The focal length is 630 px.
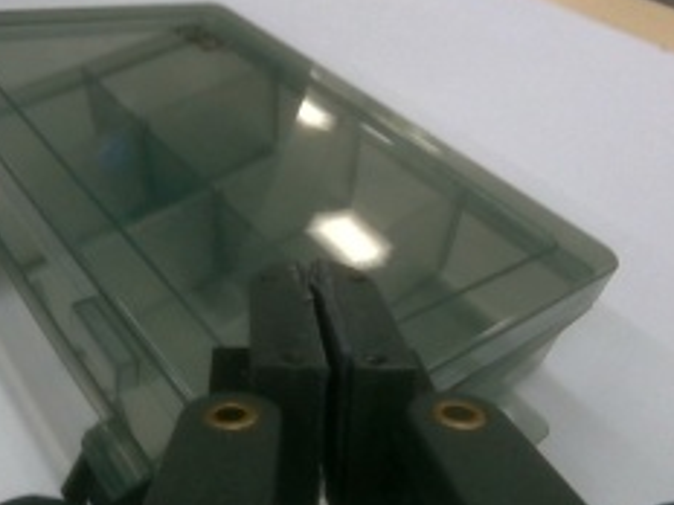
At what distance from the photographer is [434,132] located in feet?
0.987

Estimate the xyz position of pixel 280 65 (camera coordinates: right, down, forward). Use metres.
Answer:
(-0.024, -0.078, 0.264)

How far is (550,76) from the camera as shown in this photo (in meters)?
0.339

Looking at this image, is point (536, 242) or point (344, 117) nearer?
point (536, 242)

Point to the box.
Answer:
(193, 172)

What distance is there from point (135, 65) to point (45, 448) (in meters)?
0.162

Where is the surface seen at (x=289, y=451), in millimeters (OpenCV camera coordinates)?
(-6, 24, 76)

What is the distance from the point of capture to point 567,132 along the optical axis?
30.7cm

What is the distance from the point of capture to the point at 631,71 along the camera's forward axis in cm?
34.7

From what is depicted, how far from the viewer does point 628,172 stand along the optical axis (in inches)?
11.37

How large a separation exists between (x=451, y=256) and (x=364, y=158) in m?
0.052

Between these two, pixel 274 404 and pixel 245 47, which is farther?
pixel 245 47

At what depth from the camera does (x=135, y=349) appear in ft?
0.449

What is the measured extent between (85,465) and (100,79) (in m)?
0.165

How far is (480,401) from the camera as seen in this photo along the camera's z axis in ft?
0.247

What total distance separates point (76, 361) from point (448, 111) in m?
0.219

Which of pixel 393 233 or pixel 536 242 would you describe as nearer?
pixel 536 242

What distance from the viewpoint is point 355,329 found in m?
0.084
